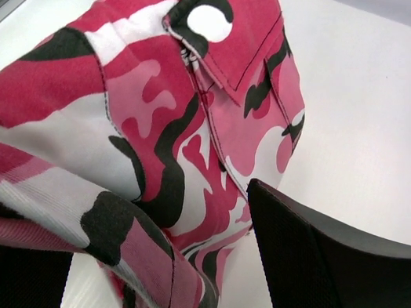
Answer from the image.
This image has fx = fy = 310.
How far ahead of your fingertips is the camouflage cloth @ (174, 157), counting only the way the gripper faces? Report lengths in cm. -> Around 2.3 centimeters to go.
